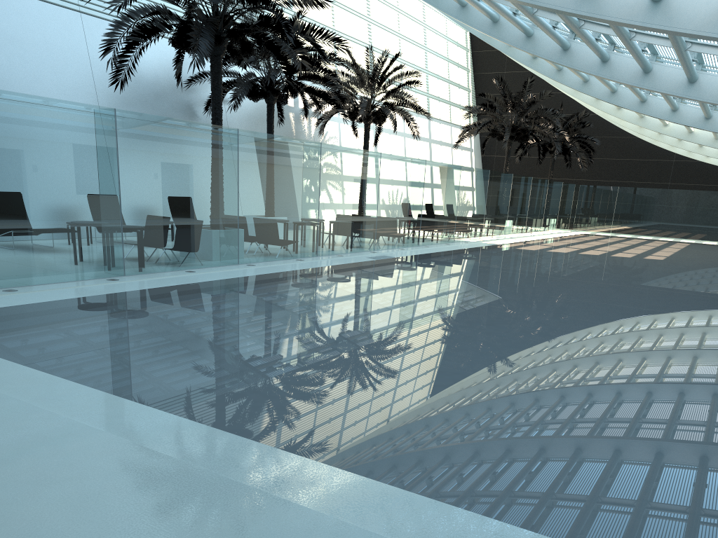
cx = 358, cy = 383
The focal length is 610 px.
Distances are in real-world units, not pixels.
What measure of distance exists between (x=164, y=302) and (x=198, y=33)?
6561mm

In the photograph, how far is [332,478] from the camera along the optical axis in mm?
3711

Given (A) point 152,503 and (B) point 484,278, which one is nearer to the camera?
(A) point 152,503

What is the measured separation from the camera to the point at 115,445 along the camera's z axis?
390 centimetres

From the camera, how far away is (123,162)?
9.99 m

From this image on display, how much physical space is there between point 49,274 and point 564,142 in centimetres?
3084

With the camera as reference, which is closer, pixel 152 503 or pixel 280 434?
pixel 152 503

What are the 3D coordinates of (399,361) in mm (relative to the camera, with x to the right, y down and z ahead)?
(423, -226, 6412)

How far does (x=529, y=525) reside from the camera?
3.33m

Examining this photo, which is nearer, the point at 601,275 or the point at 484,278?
the point at 484,278

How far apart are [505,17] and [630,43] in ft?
10.0

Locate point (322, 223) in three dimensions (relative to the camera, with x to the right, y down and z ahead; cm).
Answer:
(-90, -390, 1501)

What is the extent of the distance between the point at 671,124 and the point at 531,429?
24.0 metres

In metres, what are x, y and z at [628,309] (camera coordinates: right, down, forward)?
(4.61, -1.26, 10.46)

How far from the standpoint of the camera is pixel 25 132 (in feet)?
28.1

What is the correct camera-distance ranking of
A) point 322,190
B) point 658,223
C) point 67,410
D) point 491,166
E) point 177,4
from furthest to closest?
point 491,166 → point 658,223 → point 322,190 → point 177,4 → point 67,410

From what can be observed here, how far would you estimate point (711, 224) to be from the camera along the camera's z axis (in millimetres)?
33287

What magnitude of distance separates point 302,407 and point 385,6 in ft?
102

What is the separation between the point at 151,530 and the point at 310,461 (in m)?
1.20

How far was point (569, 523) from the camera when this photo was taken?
11.1 ft

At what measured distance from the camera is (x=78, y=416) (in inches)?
173

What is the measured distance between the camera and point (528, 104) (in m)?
27.1

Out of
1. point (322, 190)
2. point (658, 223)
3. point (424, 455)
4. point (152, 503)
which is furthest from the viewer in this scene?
point (658, 223)
